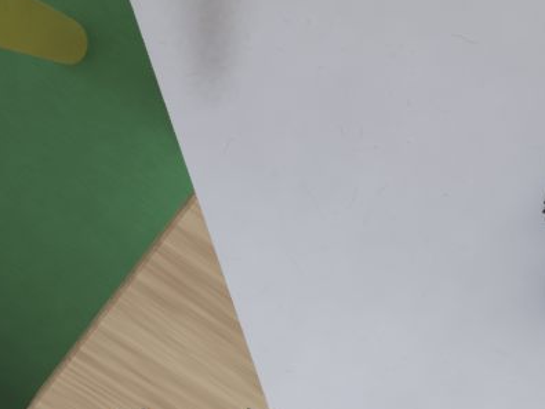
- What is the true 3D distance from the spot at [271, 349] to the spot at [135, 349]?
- Roughly 74 millimetres in a straight line.
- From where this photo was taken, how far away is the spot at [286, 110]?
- 197 millimetres.
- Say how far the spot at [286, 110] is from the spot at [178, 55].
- It's about 52 millimetres.
